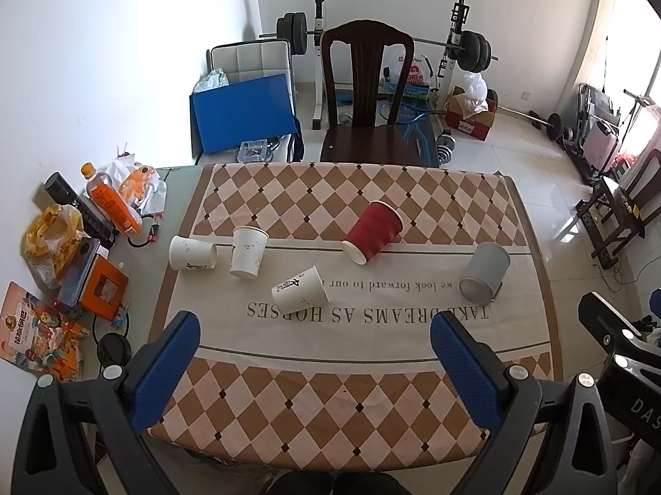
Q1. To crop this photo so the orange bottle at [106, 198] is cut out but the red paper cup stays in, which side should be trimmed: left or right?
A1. Left.

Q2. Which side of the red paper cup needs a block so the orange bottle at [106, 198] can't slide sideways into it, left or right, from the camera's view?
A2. Left.

